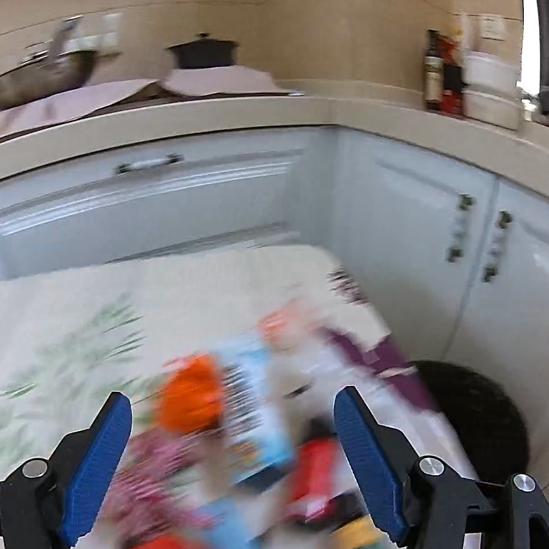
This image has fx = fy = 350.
Please estimate how far the blue packet located at [256, 416] lies from the dark pot located at [202, 53]. (Unit: meters) Roughly 0.869 meters.
Please estimate how far the orange wrapper located at [190, 402] lies from the red packet located at [313, 476]. (Unit: meters) Roughly 0.085 meters.
Please estimate how far the beige L-shaped counter located at [227, 116] lies from the wok located at [39, 76]. (Unit: meters) Roughly 0.423 meters.
The orange wrapper located at [190, 402]: how wide? (Unit: meters) Roughly 0.042 meters.
Please compare the red packet located at [313, 476] and the orange wrapper located at [190, 402] and say which is nearer to the camera. The red packet.
